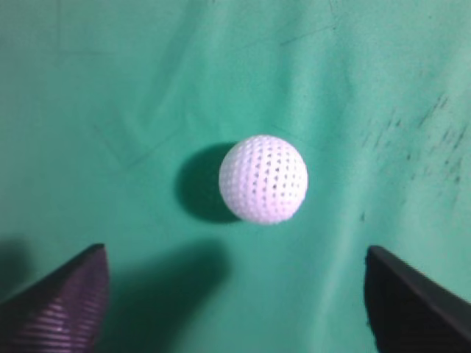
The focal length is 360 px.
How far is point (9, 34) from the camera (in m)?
0.19
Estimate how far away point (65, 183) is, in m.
0.19
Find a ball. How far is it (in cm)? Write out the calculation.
Pixel: (263, 179)
Edge pixels: (219, 179), (307, 179)
Size in the image = 307 - 219 = 88 px
Real size ≈ 3.8 cm
Distance = focal length · real size / size in the image = 360 · 3.8 / 88 = 15.5 cm
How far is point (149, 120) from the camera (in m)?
0.19
